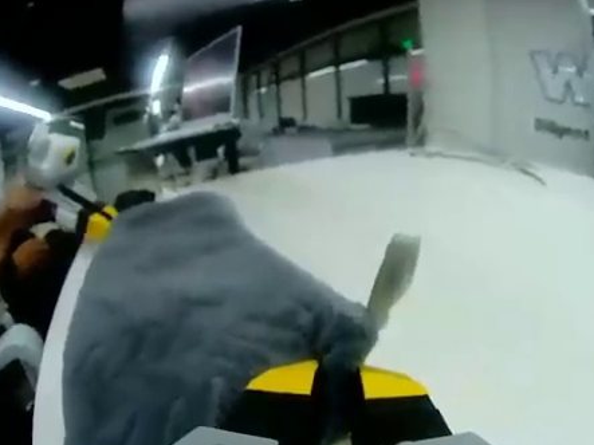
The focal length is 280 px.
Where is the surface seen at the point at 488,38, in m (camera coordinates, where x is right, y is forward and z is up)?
(1.743, 1.802, 1.797)

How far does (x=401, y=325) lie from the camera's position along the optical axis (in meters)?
0.154

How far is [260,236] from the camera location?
308 millimetres

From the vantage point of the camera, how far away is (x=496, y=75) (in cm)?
188.6

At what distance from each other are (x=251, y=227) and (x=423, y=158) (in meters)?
0.632

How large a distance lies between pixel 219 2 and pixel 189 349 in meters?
0.797

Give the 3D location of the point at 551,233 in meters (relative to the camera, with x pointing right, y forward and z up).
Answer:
(0.295, 0.232, -0.010)

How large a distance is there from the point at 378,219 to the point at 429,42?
3076 mm

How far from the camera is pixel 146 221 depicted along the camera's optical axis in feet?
0.922

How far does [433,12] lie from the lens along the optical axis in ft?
7.071

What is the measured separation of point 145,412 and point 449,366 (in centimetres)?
14.6

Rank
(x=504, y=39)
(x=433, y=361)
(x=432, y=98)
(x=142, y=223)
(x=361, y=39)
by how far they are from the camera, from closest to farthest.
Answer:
(x=433, y=361), (x=142, y=223), (x=504, y=39), (x=432, y=98), (x=361, y=39)

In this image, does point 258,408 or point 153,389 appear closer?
point 258,408

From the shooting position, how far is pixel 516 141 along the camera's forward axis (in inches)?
75.71

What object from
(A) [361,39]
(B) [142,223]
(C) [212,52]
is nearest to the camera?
(B) [142,223]

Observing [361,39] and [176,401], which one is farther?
[361,39]

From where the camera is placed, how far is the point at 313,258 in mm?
249

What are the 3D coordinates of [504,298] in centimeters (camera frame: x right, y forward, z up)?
(14.5, 15.6, -5.3)

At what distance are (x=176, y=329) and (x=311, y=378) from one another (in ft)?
0.263

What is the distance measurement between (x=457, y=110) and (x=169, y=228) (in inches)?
115.56

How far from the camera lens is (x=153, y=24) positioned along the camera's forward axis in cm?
62.9

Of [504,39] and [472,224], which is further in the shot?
[504,39]

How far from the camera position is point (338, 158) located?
82.4 centimetres
